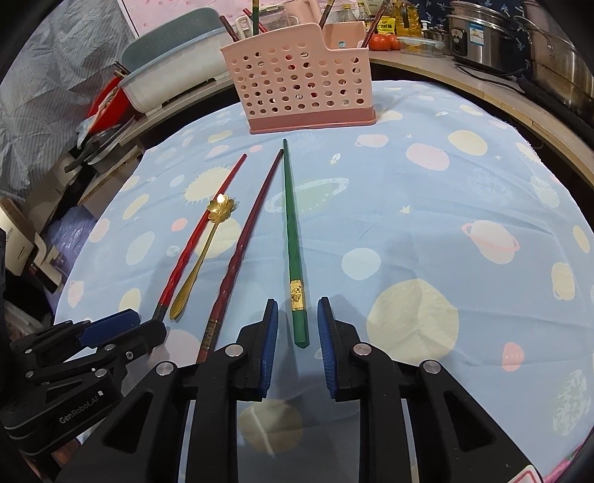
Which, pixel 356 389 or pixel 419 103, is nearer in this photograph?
pixel 356 389

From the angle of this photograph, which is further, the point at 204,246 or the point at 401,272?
the point at 204,246

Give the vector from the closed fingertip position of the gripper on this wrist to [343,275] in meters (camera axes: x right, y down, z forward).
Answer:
(0.027, -0.021, 0.011)

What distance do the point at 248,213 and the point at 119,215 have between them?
9.84 inches

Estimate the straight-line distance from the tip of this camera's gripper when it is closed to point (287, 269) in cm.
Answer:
3.4

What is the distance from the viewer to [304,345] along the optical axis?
11.8 centimetres

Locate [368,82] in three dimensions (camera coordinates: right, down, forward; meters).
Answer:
(0.085, -0.204, 0.216)

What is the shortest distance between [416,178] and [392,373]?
17.0cm

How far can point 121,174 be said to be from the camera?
0.591 metres

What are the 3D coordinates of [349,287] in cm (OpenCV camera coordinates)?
(3.0, 2.2, 13.4)

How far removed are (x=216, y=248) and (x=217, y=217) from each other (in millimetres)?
34

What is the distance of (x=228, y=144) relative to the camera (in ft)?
0.998

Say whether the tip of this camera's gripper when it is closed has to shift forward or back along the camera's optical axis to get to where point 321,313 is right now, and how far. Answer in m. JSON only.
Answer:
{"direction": "back", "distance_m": 0.021}

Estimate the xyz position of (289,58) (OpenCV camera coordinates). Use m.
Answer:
(-0.012, -0.231, 0.208)

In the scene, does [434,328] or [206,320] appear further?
[206,320]

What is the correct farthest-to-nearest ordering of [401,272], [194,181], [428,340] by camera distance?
[194,181], [401,272], [428,340]

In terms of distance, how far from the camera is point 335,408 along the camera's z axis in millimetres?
94

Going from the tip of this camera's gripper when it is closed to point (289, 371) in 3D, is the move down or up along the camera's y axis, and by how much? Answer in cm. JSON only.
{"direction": "down", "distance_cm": 2.8}

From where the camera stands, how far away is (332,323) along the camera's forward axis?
0.314 ft

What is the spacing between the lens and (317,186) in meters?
0.197

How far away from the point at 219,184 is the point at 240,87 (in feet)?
0.499

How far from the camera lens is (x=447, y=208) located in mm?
152

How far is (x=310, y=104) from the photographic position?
0.253 metres

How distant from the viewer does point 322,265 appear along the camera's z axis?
14.8cm

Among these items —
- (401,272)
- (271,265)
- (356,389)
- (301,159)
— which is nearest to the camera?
(356,389)

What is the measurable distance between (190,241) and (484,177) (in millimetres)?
286
